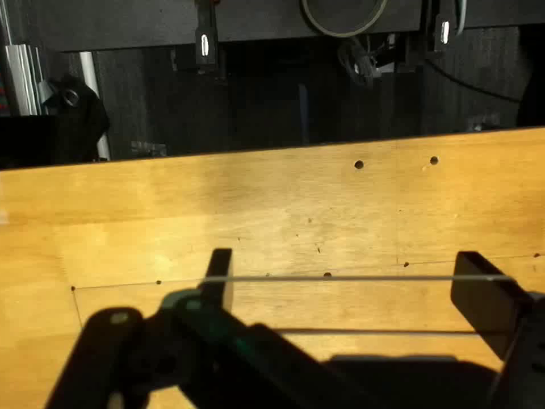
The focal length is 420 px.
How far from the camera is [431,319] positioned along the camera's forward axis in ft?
1.612

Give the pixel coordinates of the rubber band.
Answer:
(383, 279)

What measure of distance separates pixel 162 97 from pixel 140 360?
1.086m

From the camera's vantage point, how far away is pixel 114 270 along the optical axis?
0.481 m

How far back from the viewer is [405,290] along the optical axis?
0.484m

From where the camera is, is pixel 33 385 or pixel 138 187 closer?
pixel 138 187

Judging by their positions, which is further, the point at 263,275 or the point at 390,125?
the point at 390,125

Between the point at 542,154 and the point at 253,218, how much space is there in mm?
317

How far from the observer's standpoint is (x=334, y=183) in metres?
0.457

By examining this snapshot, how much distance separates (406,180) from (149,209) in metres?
0.285

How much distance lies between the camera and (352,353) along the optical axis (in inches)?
19.73

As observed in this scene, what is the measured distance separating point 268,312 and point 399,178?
0.214m

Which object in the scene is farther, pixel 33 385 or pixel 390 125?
pixel 390 125

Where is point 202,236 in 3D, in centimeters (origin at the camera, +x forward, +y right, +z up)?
(47.1, -8.0, -3.6)

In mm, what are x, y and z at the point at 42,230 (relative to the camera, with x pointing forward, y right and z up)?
(472, -263, -30)

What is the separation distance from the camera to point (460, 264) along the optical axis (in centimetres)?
15.7

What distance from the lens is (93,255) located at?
478 millimetres

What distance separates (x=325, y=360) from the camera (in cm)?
50.3
